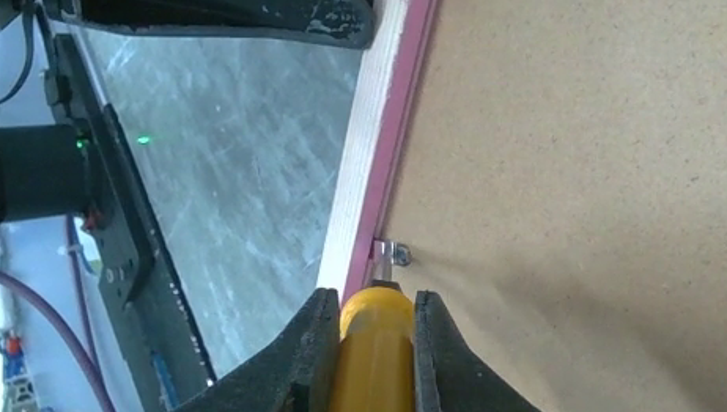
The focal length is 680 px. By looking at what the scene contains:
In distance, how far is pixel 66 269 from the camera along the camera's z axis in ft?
1.952

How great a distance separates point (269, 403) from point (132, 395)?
46.4 cm

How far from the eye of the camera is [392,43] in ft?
0.649

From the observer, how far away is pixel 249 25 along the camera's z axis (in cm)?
19.9

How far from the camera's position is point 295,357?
102 millimetres

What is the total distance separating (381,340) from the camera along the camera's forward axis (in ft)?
0.362

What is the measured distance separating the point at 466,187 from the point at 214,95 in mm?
182

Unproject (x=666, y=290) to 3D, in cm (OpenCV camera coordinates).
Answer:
(6.8, 1.9, 14.8)

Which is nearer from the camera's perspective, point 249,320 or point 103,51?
point 249,320

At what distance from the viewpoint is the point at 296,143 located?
28.3 centimetres

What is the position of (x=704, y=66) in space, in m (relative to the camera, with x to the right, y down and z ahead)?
(0.070, -0.028, 0.135)

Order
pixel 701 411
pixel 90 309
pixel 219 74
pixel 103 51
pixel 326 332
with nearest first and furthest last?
pixel 326 332 → pixel 701 411 → pixel 219 74 → pixel 103 51 → pixel 90 309

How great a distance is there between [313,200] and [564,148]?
0.133 meters

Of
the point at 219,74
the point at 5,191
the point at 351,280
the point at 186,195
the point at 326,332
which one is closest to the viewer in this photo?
the point at 326,332

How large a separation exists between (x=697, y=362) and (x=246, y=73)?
228 mm

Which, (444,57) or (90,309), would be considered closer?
(444,57)

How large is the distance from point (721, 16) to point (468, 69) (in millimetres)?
71

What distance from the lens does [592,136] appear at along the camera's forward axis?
0.521 ft

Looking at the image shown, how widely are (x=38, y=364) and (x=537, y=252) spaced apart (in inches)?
29.80

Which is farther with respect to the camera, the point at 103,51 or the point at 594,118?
the point at 103,51

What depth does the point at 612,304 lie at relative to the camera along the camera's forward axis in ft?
0.526

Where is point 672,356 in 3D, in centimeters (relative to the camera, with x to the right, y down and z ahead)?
(7.0, 3.4, 14.9)

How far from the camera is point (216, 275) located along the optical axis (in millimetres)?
367
